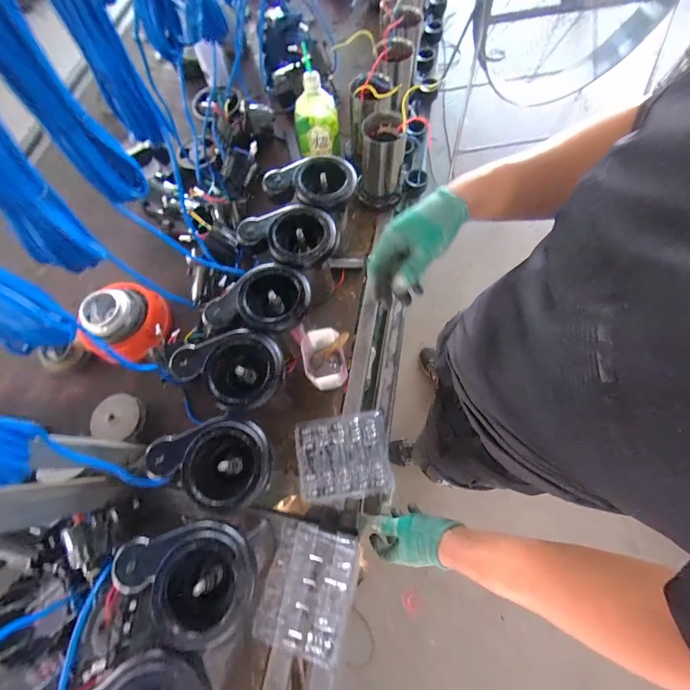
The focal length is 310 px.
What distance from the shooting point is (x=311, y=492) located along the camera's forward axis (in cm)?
53.6

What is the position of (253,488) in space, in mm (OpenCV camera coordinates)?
(-120, 190, 408)

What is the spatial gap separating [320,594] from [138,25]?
2.974ft

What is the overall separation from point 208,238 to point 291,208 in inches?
7.73

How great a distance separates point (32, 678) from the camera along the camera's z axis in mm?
481

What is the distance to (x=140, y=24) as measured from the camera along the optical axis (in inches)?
17.77

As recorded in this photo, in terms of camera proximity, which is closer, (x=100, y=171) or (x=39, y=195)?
(x=39, y=195)

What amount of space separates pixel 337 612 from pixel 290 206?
0.667 meters

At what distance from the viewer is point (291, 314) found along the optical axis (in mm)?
480

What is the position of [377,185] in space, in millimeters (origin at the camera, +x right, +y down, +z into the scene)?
(75, -374, 727)

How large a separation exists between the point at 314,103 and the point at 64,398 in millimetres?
810

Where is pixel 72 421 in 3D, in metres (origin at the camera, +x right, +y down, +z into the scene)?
(-0.571, 0.159, 0.648)

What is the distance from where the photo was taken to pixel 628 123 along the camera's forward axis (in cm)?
33.8

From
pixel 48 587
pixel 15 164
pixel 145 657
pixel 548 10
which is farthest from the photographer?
pixel 548 10

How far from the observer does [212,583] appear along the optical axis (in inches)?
15.18

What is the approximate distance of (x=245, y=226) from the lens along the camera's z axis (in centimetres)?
54.1

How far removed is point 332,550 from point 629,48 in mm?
2246

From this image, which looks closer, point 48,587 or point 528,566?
point 528,566

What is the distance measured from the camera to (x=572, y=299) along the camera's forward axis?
0.255 m

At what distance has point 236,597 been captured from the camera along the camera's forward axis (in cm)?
35.7

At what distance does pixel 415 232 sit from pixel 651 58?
2.327m

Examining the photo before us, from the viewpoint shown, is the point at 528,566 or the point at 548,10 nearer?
the point at 528,566

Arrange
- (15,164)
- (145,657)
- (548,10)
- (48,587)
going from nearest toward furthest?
1. (15,164)
2. (145,657)
3. (48,587)
4. (548,10)
